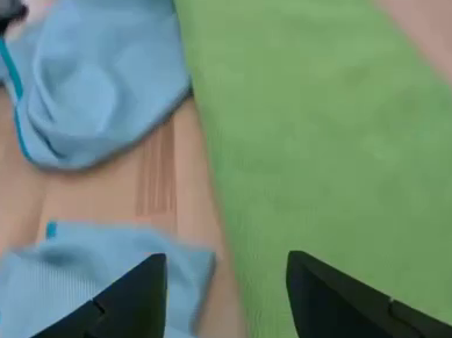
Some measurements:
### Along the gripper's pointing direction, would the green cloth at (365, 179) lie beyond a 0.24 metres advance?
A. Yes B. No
B

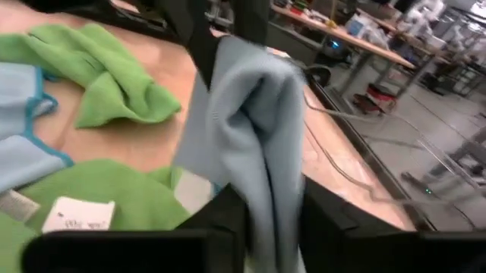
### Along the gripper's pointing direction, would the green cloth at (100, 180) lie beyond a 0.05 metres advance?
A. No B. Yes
B

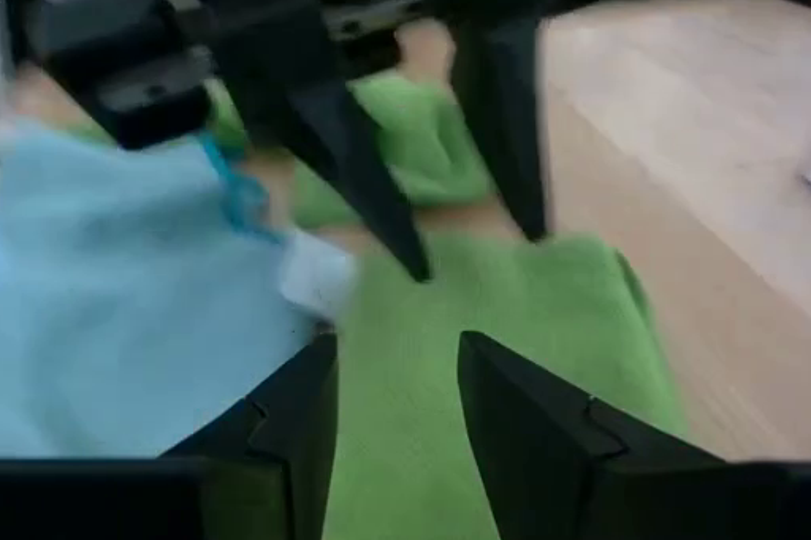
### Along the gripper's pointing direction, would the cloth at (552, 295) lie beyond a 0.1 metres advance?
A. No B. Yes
A

